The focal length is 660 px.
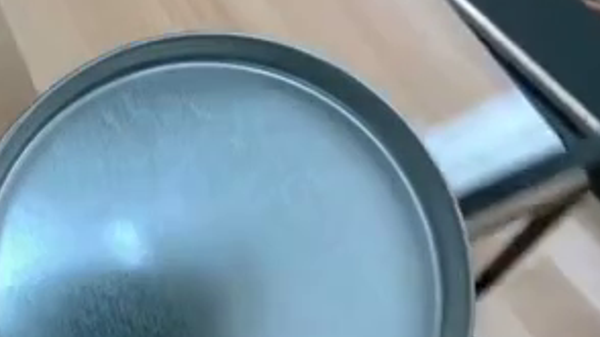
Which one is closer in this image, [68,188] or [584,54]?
[68,188]

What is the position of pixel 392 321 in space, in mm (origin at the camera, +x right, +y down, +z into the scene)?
(12, 21, 95)

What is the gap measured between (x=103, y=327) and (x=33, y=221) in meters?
0.018

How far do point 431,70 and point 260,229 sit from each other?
0.797ft

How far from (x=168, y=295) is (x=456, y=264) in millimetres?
40

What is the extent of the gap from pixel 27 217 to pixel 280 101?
0.131 ft

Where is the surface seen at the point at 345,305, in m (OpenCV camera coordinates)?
(0.006, 0.019, 0.094)

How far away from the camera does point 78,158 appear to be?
9.1 centimetres

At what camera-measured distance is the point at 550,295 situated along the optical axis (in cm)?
42.9

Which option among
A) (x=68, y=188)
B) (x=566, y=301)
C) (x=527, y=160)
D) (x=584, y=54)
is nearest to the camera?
(x=68, y=188)

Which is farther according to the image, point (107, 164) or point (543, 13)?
point (543, 13)

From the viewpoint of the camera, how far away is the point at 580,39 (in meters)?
1.605

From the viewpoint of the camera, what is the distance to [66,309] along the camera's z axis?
8.5cm

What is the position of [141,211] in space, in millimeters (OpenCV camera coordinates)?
(-22, 6, 91)

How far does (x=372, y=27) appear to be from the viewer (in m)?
0.335

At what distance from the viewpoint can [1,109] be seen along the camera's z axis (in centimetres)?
47.0

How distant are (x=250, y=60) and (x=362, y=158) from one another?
0.022m

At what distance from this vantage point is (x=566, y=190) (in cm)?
30.1

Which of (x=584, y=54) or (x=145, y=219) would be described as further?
(x=584, y=54)

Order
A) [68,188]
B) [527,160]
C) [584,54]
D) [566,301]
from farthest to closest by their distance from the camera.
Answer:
[584,54] → [566,301] → [527,160] → [68,188]

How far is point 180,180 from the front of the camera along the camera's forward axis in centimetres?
9.3

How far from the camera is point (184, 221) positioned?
92 mm

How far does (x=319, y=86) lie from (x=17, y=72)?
449mm
